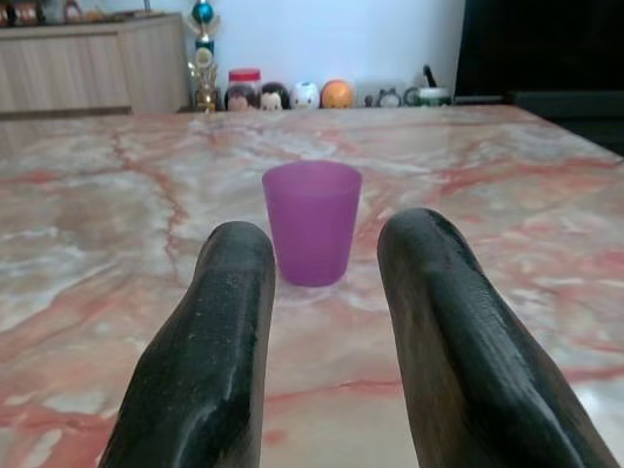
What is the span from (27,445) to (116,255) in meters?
0.200

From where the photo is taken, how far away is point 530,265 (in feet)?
1.292

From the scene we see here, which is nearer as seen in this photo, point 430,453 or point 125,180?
point 430,453

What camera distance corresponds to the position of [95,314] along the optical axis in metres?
0.341

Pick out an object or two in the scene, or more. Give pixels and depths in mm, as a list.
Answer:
- cup [313, 222]: 334 mm

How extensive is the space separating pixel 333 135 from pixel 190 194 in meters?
0.303

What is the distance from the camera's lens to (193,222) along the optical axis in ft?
1.565

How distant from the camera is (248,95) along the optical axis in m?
1.441

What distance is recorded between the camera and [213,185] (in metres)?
0.574

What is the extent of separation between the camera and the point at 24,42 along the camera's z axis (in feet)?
3.106

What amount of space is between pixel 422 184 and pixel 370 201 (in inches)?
3.30

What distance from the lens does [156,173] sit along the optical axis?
2.031 feet

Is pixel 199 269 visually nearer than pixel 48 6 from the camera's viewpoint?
Yes

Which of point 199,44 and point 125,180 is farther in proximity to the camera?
point 199,44

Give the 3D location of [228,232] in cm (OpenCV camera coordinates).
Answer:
(-1.8, 0.0, 9.9)

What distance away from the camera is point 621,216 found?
1.554ft

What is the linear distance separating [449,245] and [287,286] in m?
0.286

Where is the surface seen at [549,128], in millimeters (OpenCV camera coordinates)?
(391, -174, 787)
